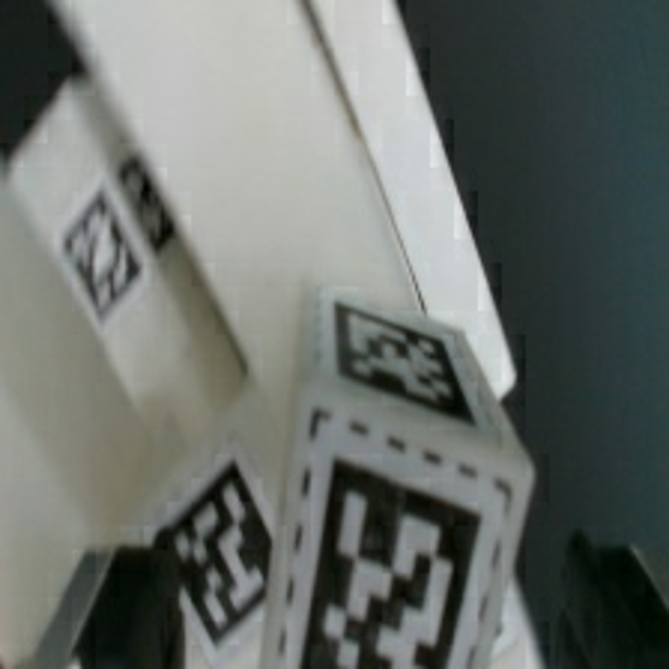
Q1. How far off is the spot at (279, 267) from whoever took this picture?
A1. The scene depth at the spot at (279, 267) is 88 mm.

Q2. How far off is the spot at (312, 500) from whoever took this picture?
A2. The scene depth at the spot at (312, 500) is 61 mm.

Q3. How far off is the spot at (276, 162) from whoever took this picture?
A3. The scene depth at the spot at (276, 162) is 85 mm.

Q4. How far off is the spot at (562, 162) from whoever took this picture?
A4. The scene depth at the spot at (562, 162) is 185 mm.

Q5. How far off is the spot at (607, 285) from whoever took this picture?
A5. The scene depth at the spot at (607, 285) is 195 mm.

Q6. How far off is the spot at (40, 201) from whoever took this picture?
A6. The scene depth at the spot at (40, 201) is 155 mm.

